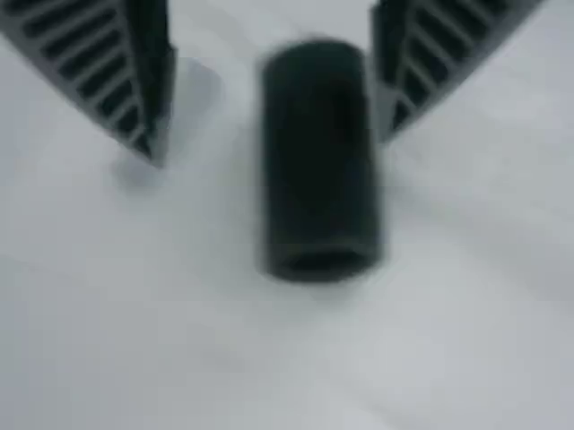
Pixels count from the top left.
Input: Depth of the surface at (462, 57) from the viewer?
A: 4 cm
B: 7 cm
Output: B
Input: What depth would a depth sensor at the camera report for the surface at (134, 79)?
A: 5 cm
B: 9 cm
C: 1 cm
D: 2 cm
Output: B
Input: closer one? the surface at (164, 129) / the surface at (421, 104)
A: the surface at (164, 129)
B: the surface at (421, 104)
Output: B
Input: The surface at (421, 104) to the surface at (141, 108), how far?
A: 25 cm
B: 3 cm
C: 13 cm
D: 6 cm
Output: D
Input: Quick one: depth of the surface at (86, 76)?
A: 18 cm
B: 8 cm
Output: B
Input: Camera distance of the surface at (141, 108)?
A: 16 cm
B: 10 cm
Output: B
